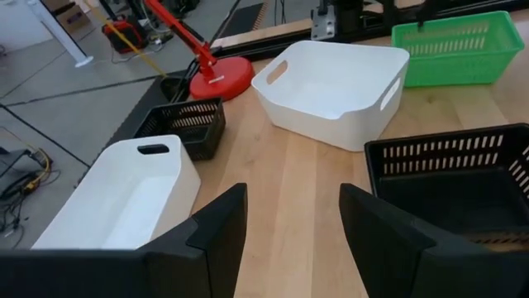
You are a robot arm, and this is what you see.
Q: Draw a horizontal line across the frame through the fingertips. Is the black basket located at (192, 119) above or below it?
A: In the frame, the black basket located at (192, 119) is above the fingertips.
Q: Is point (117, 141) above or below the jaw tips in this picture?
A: In the picture, point (117, 141) is above the jaw tips.
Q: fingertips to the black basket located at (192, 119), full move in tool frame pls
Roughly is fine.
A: Shift 15 centimeters to the left, 6 centimeters down and 39 centimeters forward.
